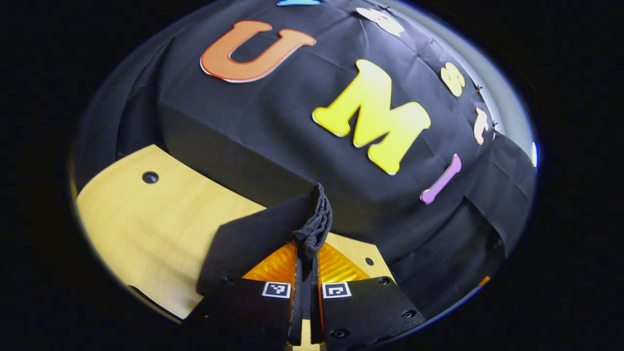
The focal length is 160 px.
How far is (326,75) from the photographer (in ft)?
1.057

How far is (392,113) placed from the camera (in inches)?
15.08

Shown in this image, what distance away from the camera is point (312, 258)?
102mm

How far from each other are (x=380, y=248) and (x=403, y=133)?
605 mm

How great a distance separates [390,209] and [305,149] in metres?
0.447

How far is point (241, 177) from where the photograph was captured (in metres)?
0.444

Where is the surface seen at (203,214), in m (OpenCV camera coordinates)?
(-0.285, 0.105, 0.334)

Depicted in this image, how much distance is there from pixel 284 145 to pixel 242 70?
10.98 inches

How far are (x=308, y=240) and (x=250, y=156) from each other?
360 millimetres

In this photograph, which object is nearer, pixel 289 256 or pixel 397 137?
pixel 289 256

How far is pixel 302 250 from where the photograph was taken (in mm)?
112

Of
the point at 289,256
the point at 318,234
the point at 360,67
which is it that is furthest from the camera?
the point at 360,67

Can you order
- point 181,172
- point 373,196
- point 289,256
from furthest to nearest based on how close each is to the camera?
point 373,196 > point 181,172 > point 289,256

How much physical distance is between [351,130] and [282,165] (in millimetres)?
223

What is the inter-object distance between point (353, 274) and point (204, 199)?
0.452 m

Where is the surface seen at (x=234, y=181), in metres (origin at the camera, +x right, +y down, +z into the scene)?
(-0.241, 0.007, 0.454)

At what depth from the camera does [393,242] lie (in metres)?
0.618

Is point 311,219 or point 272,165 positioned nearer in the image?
point 311,219

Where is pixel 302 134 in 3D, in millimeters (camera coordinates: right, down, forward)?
(-22, -133, 393)

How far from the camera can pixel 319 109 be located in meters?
0.364

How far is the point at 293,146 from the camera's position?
16.01 inches

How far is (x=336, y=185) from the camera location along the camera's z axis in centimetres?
48.6

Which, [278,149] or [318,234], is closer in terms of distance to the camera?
[318,234]
